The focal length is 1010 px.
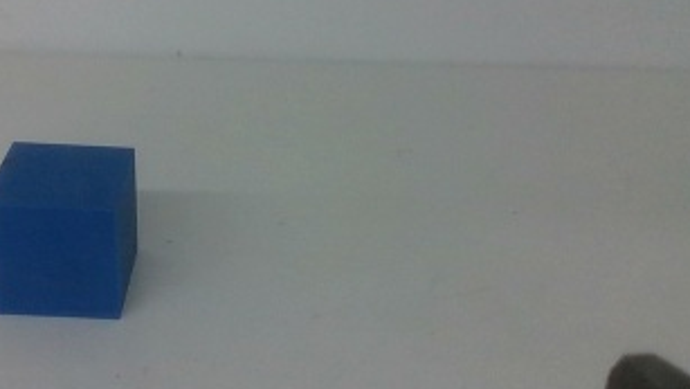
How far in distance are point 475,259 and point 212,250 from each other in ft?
0.389

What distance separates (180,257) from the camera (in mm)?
451

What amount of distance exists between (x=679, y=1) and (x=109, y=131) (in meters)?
0.358

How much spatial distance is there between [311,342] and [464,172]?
6.50 inches

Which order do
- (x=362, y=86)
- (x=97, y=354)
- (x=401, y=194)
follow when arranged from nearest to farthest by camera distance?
1. (x=97, y=354)
2. (x=401, y=194)
3. (x=362, y=86)

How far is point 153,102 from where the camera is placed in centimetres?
59.0

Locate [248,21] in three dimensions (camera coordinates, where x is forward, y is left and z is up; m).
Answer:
(0.636, 0.061, 0.109)

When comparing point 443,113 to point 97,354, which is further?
point 443,113

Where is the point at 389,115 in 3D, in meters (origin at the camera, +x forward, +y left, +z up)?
(0.589, -0.026, 0.046)

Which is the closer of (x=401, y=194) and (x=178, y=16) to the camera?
(x=401, y=194)

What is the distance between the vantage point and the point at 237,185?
1.673ft

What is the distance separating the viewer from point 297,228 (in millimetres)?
478

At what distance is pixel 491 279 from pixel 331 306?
7.4 cm

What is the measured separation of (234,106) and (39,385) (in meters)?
0.256

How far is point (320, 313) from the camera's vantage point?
0.421 meters

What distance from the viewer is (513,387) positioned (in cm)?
38.6

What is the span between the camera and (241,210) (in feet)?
1.609

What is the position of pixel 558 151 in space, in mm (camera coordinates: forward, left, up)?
(559, -115, 23)

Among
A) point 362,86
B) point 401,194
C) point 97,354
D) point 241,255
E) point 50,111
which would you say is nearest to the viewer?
point 97,354

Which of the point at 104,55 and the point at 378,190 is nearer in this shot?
the point at 378,190

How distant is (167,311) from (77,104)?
21.1cm

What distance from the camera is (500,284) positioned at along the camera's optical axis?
44.6cm

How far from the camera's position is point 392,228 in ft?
1.583
